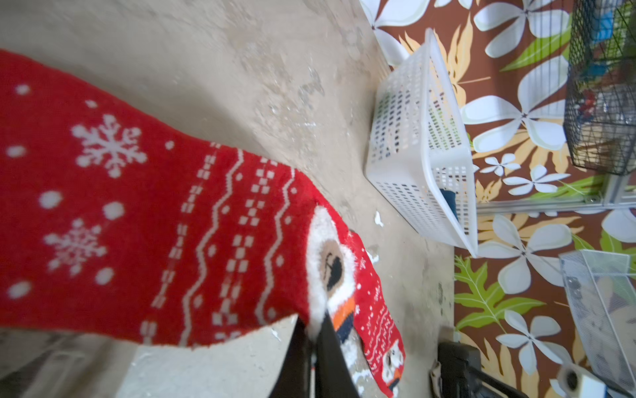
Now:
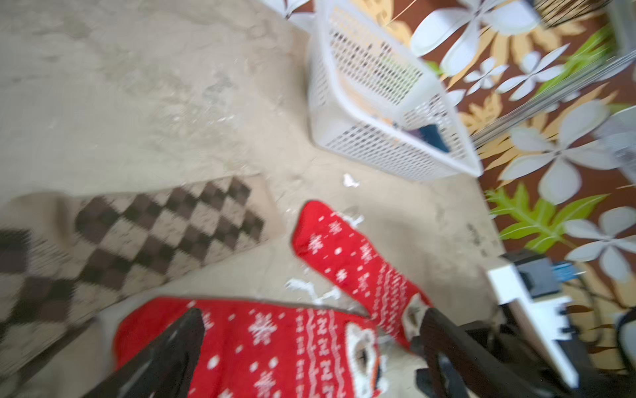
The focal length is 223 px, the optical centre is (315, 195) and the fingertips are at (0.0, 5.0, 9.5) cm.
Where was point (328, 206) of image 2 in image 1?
[360, 240]
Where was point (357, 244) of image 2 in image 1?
[373, 285]
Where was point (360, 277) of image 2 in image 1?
[369, 316]
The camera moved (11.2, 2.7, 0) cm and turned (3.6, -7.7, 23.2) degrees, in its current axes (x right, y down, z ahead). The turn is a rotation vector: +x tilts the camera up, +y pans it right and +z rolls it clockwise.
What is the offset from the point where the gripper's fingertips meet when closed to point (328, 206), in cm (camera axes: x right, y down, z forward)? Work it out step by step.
In image 1: (360, 240)
Lens distortion: small
With the camera's turn undone = (360, 240) rotated by (-3.6, 7.7, -23.2) degrees = (410, 228)
Parallax in x = 410 - 328 = 82 px
Pixels from centre = 410 - 315 = 95 px
Depth = (focal length * move right - pixels from centre * move ahead) / parallax = (223 * 11.2 - 95 * 0) / 82 = (2497.6 - 0) / 82 = 2497.6 / 82 = 30.5 cm
Right of the camera ≈ 1.7 cm
Down from the camera ≈ 1.3 cm
From the fingertips = (right, down, depth) - fingertips = (1.7, 1.3, 30.5) - (0.0, 5.0, 9.5) = (1.7, -3.7, 21.0) cm
Between the fingers? no
